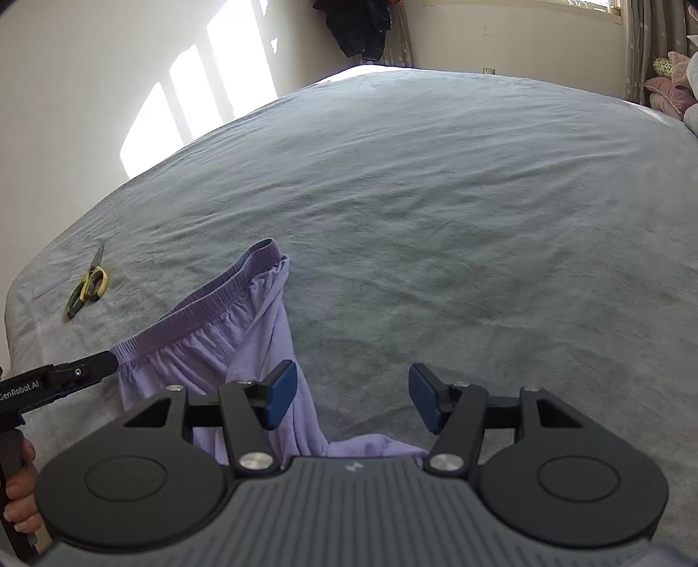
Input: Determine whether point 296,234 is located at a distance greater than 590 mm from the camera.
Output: No.
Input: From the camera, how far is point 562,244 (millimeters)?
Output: Approximately 284 mm.
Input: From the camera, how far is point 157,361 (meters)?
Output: Approximately 0.26 m.
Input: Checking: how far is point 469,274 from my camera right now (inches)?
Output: Approximately 11 in.
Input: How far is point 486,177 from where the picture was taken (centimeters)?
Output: Approximately 40 cm.
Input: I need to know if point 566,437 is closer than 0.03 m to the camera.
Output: No.
